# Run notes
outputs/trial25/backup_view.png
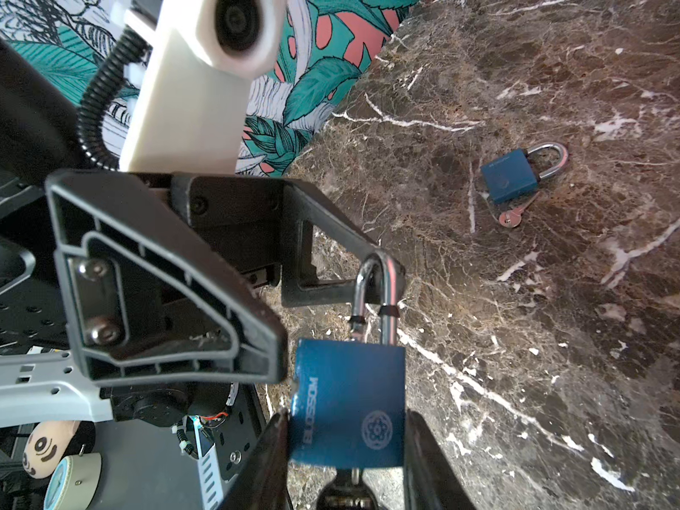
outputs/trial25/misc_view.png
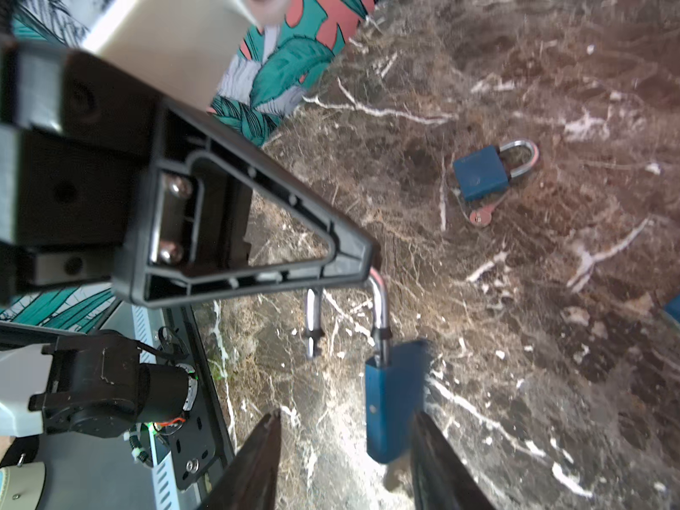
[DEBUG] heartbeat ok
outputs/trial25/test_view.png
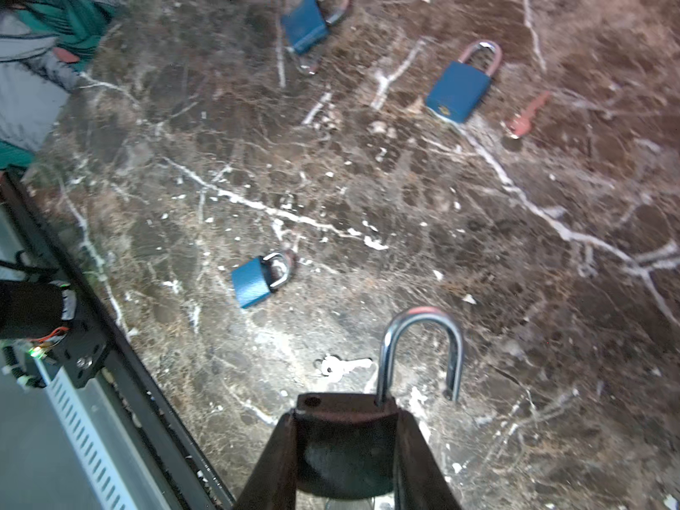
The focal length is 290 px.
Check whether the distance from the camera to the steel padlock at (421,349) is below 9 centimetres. nope
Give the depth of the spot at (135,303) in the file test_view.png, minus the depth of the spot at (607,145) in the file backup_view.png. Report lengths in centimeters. 8.1 centimetres
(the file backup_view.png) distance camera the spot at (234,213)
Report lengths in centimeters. 13.3 centimetres
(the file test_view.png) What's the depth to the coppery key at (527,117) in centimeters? 22.1 centimetres
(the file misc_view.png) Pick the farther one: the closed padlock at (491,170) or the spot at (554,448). the closed padlock at (491,170)
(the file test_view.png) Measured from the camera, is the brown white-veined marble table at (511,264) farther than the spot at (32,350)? nope
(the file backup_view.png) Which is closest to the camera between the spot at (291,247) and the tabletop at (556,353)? the spot at (291,247)
